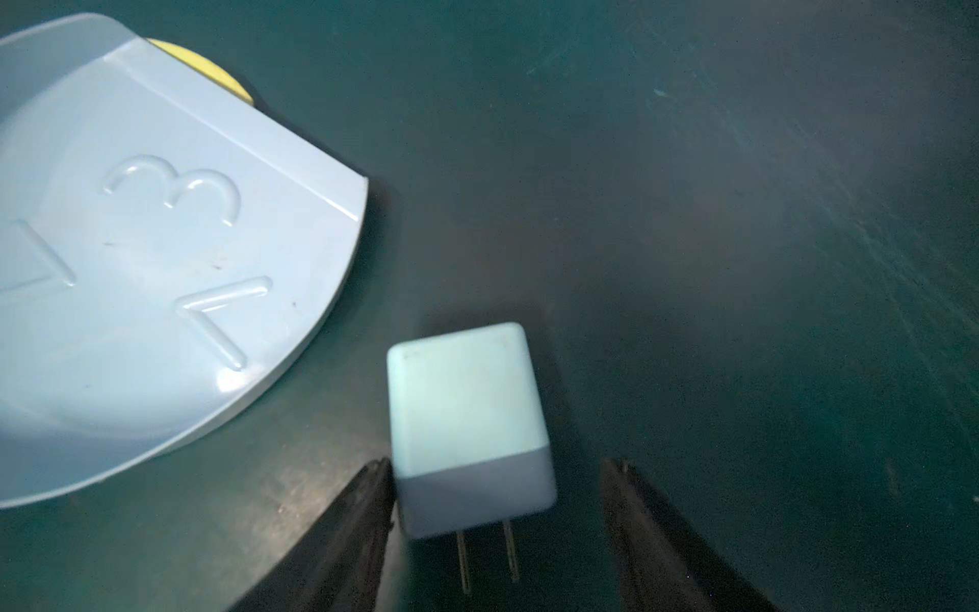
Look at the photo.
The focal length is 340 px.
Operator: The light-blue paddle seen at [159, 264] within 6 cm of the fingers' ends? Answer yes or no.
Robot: no
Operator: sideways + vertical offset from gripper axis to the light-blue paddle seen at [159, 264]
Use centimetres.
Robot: 12.2 cm left / 4.3 cm up
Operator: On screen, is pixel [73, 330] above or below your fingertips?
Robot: above
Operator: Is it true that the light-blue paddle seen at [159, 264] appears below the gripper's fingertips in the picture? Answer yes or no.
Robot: no
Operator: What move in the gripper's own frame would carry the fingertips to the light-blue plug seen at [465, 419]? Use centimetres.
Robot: 1.1 cm left / 1.8 cm up / 0.8 cm forward
